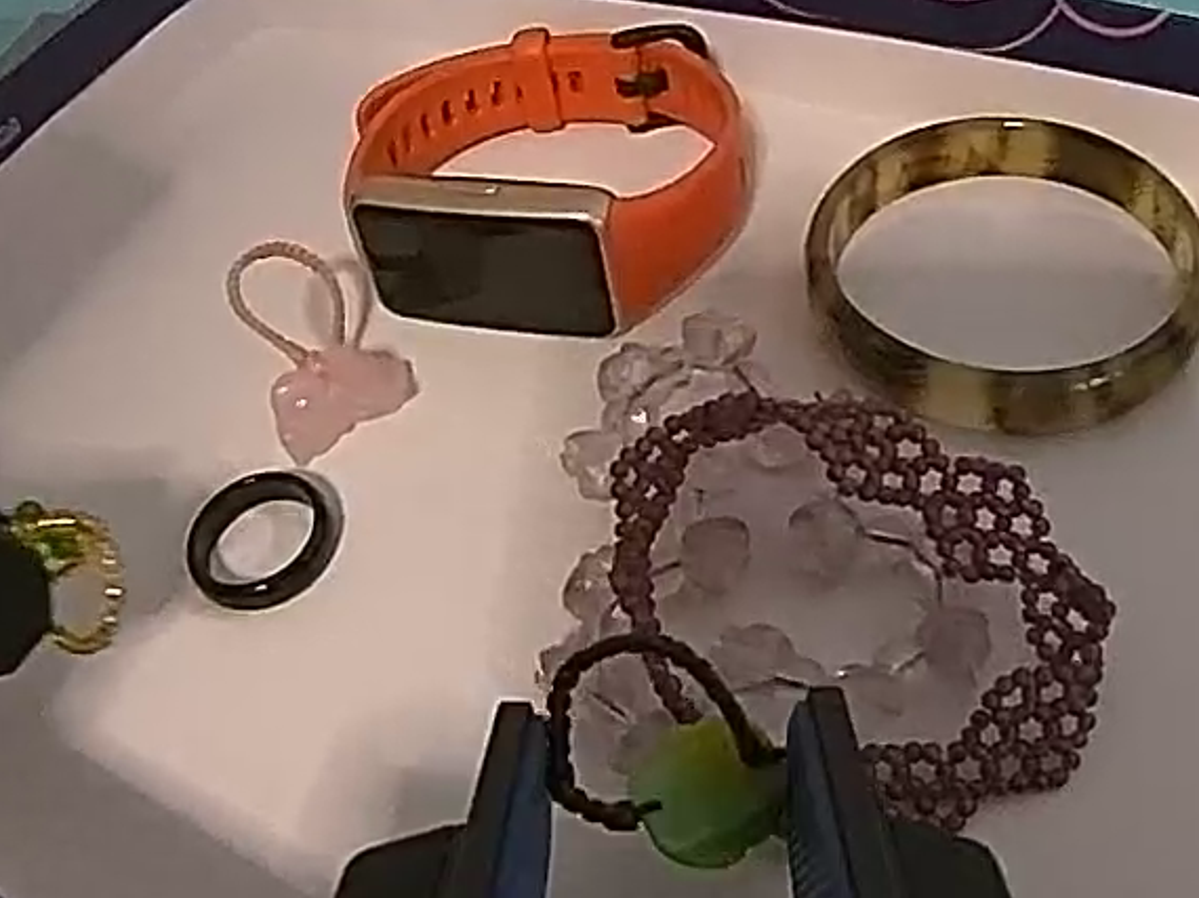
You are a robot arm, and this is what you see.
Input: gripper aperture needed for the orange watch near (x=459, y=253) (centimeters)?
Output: around 6.2 cm
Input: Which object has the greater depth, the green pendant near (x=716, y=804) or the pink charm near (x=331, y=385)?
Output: the pink charm
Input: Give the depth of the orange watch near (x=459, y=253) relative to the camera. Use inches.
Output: around 7.5 in
